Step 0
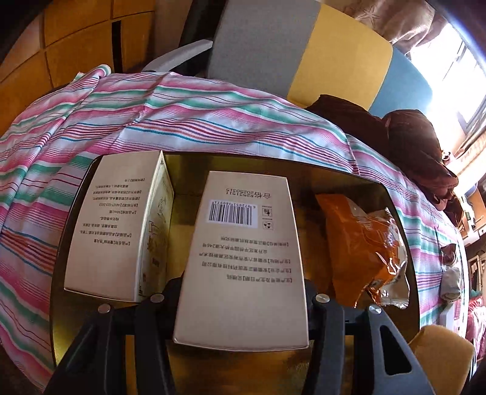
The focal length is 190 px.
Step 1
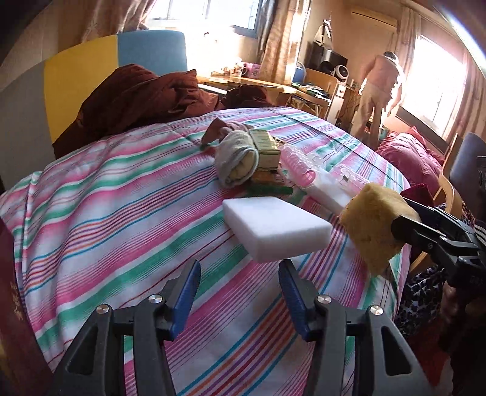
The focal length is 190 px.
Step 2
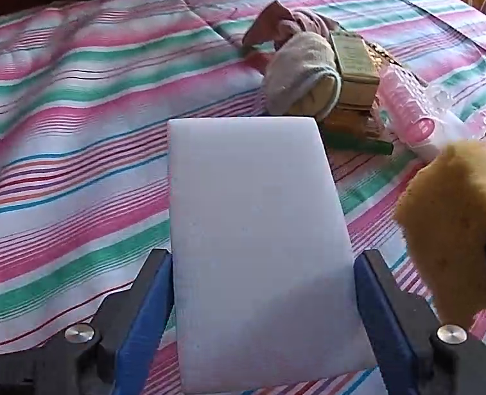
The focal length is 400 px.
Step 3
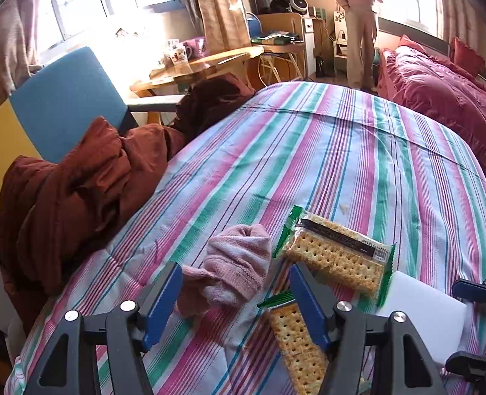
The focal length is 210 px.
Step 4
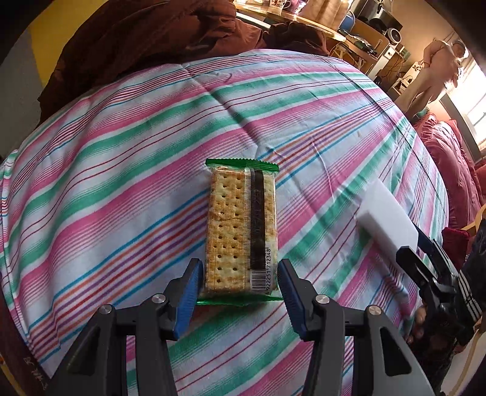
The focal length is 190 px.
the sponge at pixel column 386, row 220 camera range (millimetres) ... 148
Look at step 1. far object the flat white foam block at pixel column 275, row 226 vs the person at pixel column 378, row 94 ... person
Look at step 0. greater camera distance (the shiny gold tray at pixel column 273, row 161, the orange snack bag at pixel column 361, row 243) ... shiny gold tray
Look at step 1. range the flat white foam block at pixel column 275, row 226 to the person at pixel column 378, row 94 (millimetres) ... 2241
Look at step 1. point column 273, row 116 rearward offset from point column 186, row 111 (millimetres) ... 127
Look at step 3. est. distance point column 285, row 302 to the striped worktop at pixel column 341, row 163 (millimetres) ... 188
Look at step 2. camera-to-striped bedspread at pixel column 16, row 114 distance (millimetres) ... 249
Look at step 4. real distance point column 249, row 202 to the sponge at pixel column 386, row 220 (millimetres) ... 146
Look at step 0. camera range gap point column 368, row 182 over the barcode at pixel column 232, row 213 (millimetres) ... 59
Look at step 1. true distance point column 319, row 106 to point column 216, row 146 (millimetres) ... 1982
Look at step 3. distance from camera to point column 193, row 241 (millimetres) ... 201
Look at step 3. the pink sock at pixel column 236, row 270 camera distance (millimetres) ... 136
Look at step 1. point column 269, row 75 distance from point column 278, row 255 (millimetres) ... 1724
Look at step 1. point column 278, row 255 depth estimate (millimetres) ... 107
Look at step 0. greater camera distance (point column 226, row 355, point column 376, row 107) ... point column 376, row 107
